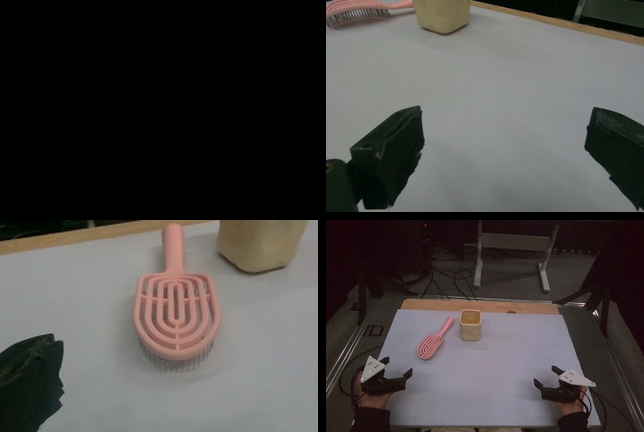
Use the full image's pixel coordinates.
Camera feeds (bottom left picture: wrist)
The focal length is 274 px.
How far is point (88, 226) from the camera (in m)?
1.62
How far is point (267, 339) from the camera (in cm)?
25.9
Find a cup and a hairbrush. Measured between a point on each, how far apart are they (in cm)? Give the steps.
Cup: pixel (266, 222), depth ≈ 29.1 cm
Hairbrush: pixel (175, 311), depth ≈ 24.1 cm
Offset across the image ≈ 14.0 cm
Depth offset = 29.1 − 24.1 = 5.0 cm
Distance = √(offset across the image² + depth offset²) = √(14.0² + 5.0²) = 14.9 cm
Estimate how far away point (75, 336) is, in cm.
25.5
